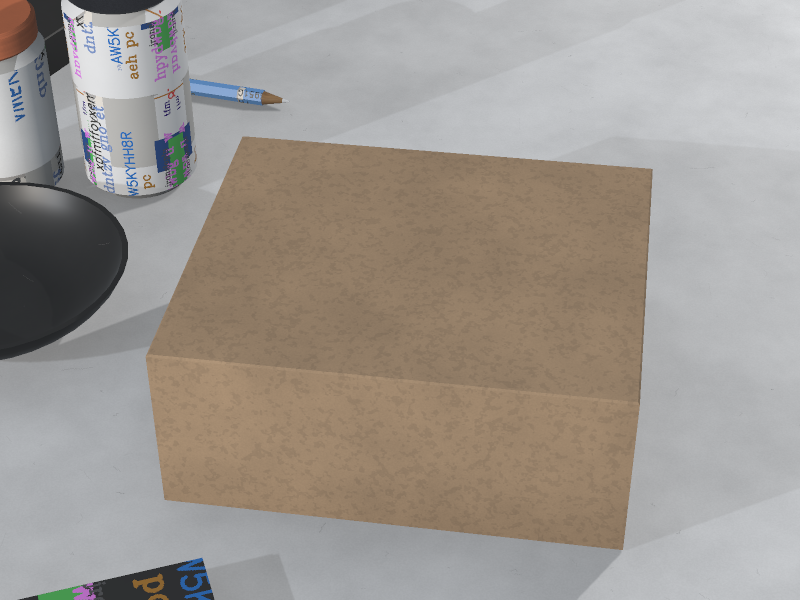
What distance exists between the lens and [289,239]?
70.4cm

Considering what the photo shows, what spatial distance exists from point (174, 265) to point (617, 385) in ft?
0.95

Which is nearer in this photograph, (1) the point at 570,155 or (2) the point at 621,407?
(2) the point at 621,407

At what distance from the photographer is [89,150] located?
2.833 ft

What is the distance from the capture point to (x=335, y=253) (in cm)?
69.5

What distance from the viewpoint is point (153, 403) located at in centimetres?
65.6

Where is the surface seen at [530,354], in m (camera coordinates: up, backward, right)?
(-0.022, -0.640, 0.052)

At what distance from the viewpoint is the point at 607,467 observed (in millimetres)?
639

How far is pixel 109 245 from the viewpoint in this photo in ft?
2.64

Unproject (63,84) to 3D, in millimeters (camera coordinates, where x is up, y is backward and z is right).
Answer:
(132, -976, -206)

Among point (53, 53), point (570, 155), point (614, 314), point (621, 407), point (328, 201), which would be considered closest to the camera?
point (621, 407)

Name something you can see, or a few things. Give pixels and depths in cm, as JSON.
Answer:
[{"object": "pencil", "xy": [233, 93], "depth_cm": 95.3}]

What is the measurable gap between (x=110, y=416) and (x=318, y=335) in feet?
0.45

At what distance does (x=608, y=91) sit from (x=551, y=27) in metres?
0.09

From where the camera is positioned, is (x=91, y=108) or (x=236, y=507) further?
(x=91, y=108)

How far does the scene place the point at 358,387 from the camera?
63.4 cm

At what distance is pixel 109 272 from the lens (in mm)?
792

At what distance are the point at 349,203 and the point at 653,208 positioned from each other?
21.4 cm
